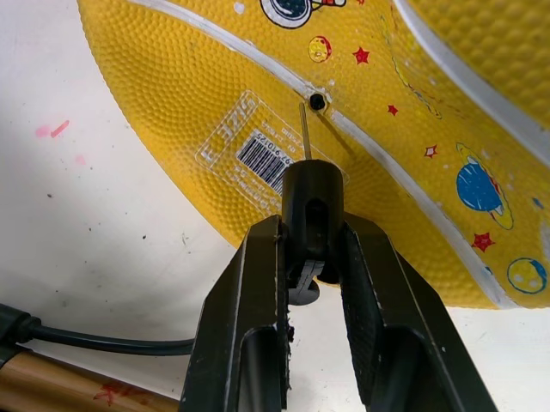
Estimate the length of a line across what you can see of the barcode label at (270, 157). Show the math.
True span ~ 1.3 cm
Endpoints: (257, 174), (279, 147)
Span in pixels = sqrt((279 - 257)**2 + (174 - 147)**2) = 35 px
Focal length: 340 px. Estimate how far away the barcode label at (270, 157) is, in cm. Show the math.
Distance = focal length * true span / span in pixels = 340 * 1.3 / 35 = 12.6 cm
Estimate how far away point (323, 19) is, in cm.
10.0
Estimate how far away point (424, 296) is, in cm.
6.9
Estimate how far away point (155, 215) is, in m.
0.195
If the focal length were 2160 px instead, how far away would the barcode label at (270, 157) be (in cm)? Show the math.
Distance = focal length * true span / span in pixels = 2160 * 1.3 / 35 = 80.2 cm
